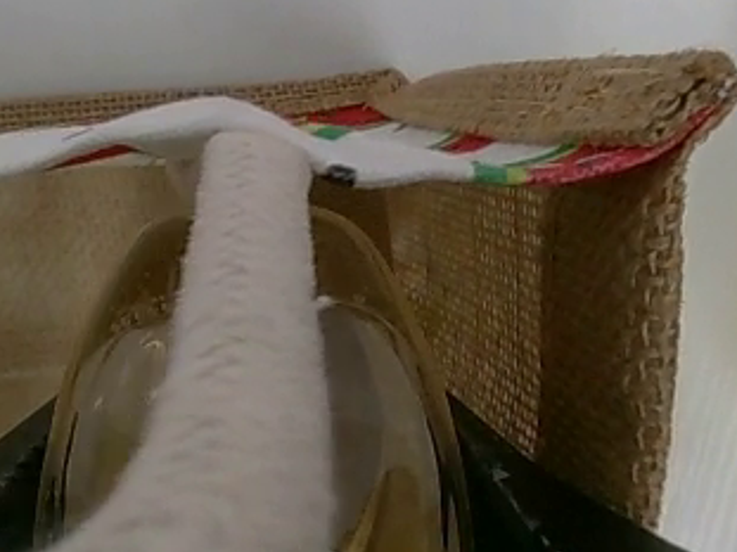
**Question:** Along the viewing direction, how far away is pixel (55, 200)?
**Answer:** About 0.225 meters.

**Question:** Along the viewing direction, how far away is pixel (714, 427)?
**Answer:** About 0.283 meters.

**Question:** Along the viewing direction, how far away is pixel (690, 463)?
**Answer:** About 0.283 meters.

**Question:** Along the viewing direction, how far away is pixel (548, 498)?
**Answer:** About 0.100 meters.

